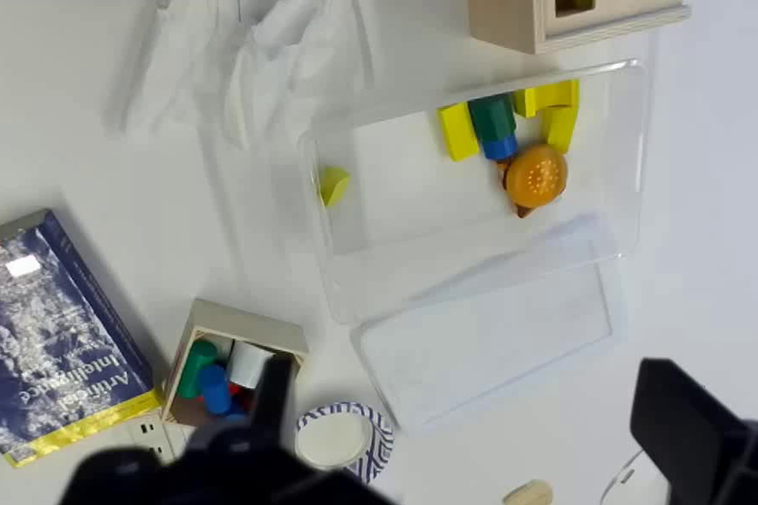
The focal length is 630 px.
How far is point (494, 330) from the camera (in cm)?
82.1
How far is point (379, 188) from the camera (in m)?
0.69
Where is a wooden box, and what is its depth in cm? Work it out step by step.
Pixel: (535, 26)
Endpoints: (470, 26), (655, 26)
Span in the image = 655 - 470 = 185 px
Actual span: about 16.2 cm
Distance from the camera = focal length * actual span / span in the image = 630 * 16.2 / 185 = 55.2 cm
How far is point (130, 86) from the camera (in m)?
0.58
